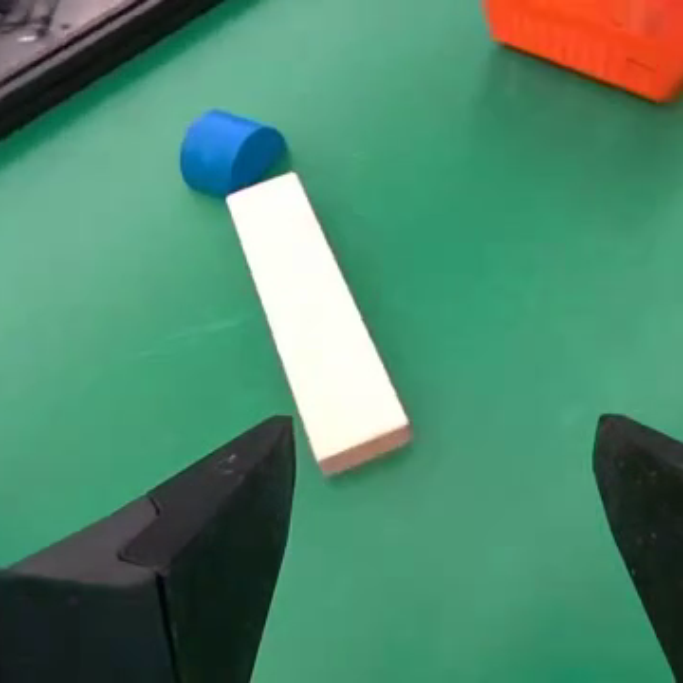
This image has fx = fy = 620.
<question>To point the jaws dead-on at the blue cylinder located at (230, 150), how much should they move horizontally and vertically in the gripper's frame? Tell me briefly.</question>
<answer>Shift 7.5 cm left and 4.5 cm up.</answer>
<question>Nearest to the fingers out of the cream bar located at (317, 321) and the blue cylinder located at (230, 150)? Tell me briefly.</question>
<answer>It's the cream bar.</answer>
